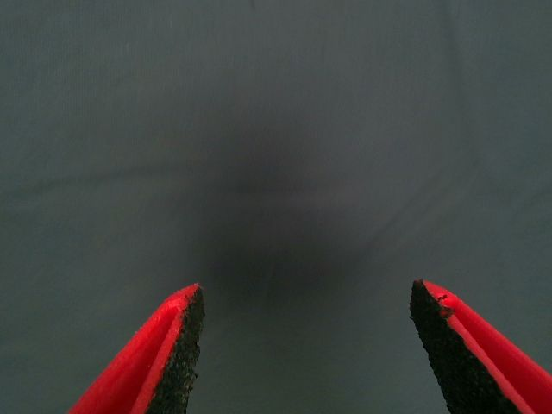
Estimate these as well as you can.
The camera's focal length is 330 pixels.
From the viewpoint of this photo, the spot at pixel (460,54) is 17 cm away.
As the crow flies, the spot at pixel (460,54) to the spot at pixel (238,180) is 13 cm.
distance from the spot at pixel (411,32) to the spot at pixel (354,34) is roughly 3 cm
The photo places the spot at pixel (411,32) at a depth of 16 cm.
The camera's distance to the spot at pixel (59,269) comes out to 19 cm.
The spot at pixel (238,180) appears at a camera distance of 18 cm.
The photo places the spot at pixel (354,34) at a depth of 16 cm.
